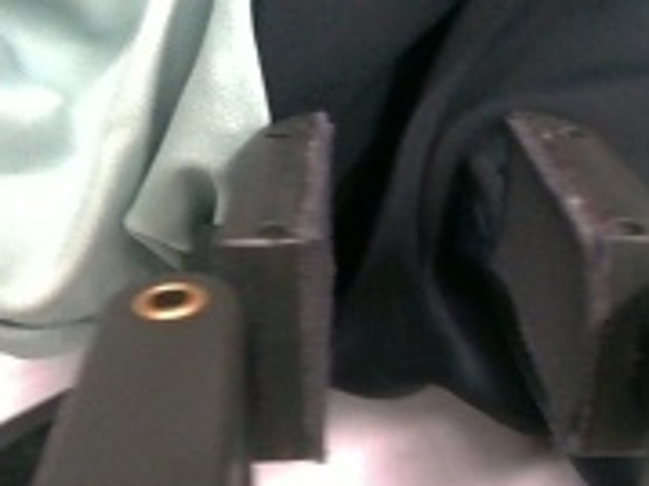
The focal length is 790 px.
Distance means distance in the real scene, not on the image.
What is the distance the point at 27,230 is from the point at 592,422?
84 mm

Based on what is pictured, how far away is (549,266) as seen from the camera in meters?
0.095

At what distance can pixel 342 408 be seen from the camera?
142 millimetres

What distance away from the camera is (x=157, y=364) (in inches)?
2.80

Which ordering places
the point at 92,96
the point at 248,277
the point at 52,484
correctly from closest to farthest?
1. the point at 52,484
2. the point at 248,277
3. the point at 92,96

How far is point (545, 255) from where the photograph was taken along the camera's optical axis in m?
0.097

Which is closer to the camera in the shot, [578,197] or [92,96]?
[578,197]

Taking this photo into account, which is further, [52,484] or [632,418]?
[632,418]

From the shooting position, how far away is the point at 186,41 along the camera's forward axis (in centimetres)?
12.1

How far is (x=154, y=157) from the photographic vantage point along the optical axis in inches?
4.85

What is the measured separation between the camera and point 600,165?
0.099m

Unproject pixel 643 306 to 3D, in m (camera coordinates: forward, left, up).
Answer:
(0.084, -0.035, -0.007)

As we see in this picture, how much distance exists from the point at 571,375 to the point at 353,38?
7.5cm

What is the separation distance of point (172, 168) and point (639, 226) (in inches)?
2.62

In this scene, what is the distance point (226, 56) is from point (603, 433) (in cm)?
7.4

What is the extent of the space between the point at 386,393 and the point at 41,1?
0.282ft

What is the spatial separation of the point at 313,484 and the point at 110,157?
0.215 ft

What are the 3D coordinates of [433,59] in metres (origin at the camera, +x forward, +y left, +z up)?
(0.156, -0.022, 0.037)

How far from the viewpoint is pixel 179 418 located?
65 millimetres

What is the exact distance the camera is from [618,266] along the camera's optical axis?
83 millimetres

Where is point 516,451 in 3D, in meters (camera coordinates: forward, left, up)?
(0.145, -0.036, -0.039)

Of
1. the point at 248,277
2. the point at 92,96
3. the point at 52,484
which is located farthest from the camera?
the point at 92,96
